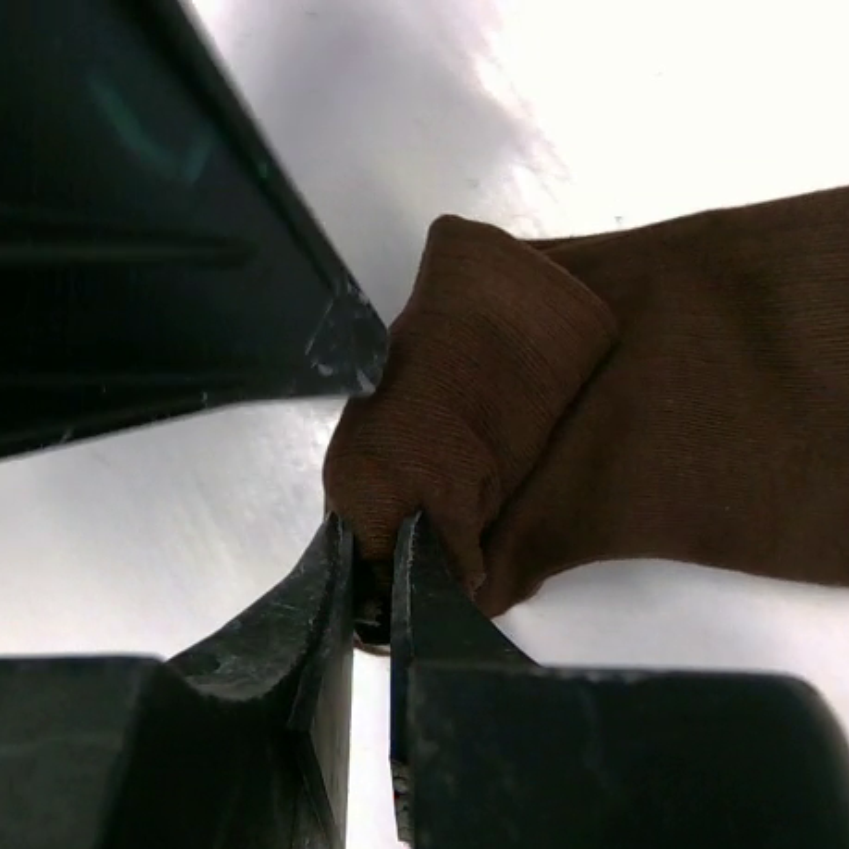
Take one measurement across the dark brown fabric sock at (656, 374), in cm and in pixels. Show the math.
True size ≈ 7.2 cm
Opposite edges: (646, 228), (669, 558)
Size in the image = √((669 - 646)² + (558 - 228)²) = 331 px
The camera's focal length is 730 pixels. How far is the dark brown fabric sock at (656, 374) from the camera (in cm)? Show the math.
Distance from the camera = focal length × true size / size in the image = 730 × 7.2 / 331 = 15.9 cm
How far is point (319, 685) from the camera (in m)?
0.065
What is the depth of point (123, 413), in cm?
9.7
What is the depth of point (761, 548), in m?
0.153
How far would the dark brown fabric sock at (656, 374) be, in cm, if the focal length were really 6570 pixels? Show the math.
Distance from the camera = focal length × true size / size in the image = 6570 × 7.2 / 331 = 142.9 cm
